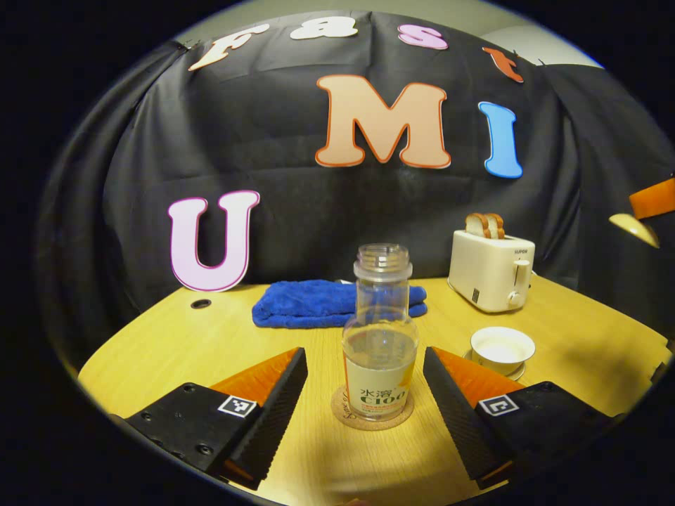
Looking at the coaster located at (374, 424) and the teacup located at (502, 349), what sits nearer the lens is the coaster.
The estimated depth of the point at (447, 277) from the camera is sixty centimetres.
Out of the point at (515, 157) and the point at (213, 370), the one further from the camera is the point at (515, 157).
From the viewpoint of this photo, the point at (384, 166) is fifty centimetres away.
From the lens, the point at (288, 148) is about forty-eight centimetres away.
The point at (496, 137) lies at roughly forty-six centimetres from the camera.
The distance from the camera to the point at (499, 167) is forty-eight centimetres.
